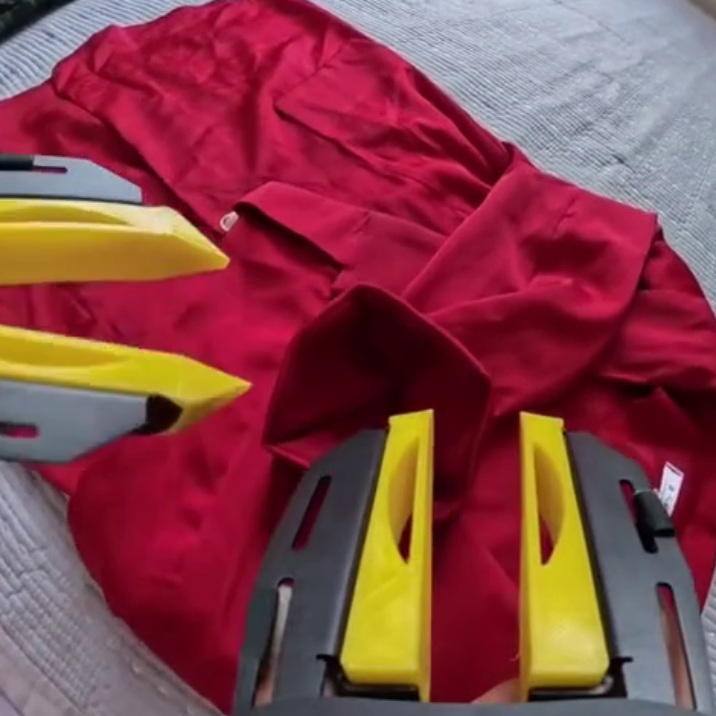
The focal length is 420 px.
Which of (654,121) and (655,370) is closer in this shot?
(655,370)

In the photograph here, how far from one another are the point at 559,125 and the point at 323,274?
32.5 centimetres

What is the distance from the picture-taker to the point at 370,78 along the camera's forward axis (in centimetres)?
36.3

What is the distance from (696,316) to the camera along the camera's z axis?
0.253 meters

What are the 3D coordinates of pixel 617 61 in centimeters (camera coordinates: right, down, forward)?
(35.5, -47.8, 49.2)

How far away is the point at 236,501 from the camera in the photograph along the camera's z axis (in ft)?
0.653

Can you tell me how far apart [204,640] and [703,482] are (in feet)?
1.048

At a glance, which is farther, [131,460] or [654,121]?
[654,121]

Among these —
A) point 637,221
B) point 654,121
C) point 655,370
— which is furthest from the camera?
point 654,121

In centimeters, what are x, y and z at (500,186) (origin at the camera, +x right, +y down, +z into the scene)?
(9.9, -13.1, 29.6)

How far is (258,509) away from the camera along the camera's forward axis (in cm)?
19.7

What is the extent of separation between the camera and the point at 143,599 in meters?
0.174

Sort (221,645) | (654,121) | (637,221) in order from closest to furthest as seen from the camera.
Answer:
(221,645), (637,221), (654,121)

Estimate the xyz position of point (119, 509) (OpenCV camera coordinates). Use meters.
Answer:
(-0.121, 0.068, 0.191)

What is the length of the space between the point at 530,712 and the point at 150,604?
194 mm

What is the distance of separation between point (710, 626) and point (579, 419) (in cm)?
19.0

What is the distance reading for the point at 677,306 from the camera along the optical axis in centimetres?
26.0

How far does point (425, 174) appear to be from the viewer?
31.4cm

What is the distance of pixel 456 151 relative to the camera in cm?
32.5

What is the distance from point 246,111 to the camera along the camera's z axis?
323mm

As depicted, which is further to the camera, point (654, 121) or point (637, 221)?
point (654, 121)

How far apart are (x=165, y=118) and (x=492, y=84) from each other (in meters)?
0.320

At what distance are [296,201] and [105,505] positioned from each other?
0.205m
